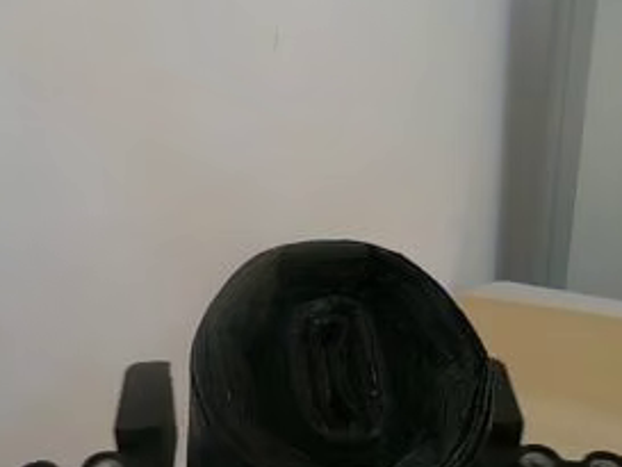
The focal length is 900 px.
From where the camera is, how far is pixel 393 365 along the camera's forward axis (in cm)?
14.2

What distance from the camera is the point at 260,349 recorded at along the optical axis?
0.463 feet

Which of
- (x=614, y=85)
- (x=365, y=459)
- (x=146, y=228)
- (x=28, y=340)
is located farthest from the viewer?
(x=614, y=85)

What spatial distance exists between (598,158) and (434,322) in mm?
806

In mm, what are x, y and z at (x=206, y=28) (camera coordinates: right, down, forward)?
(-46, -89, 402)

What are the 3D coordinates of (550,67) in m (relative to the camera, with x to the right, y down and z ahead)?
(0.241, -0.166, 0.931)

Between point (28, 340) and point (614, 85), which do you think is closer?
point (28, 340)

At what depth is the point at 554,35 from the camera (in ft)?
3.03

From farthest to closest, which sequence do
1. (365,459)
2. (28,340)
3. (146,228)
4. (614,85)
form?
(614,85)
(146,228)
(28,340)
(365,459)

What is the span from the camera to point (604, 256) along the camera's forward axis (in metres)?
0.93

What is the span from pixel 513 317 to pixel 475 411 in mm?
438

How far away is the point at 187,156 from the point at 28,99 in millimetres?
102

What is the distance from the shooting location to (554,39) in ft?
3.02

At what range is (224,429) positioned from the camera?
0.13 metres

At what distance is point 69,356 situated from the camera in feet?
1.12

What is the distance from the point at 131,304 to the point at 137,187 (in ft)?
0.16

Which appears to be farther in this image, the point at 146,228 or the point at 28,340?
the point at 146,228

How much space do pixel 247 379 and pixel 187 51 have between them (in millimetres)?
276

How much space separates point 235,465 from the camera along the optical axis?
0.428 ft

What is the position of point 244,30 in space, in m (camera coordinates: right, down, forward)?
(-0.031, -0.095, 0.433)

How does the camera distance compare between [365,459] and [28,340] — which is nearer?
[365,459]

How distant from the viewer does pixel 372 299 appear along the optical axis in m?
0.15
